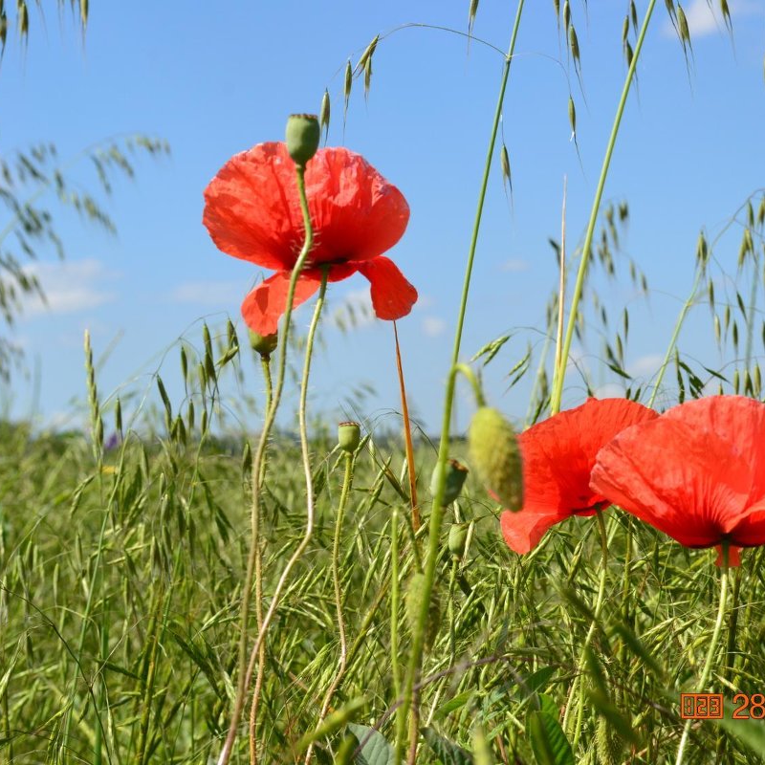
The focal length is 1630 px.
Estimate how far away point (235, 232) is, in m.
0.548
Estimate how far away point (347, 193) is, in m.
0.531
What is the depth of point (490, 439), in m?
0.384
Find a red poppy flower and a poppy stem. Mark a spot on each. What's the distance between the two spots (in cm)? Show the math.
Red poppy flower: at (716, 471), depth ≈ 50.0 cm
Poppy stem: at (309, 490), depth ≈ 45.9 cm
Gap across the image ≈ 11.9 cm
Depth gap = 50.0 - 45.9 = 4.1 cm
Distance = sqrt(gap across the image^2 + depth gap^2) = sqrt(11.9^2 + 4.1^2) = 12.6 cm
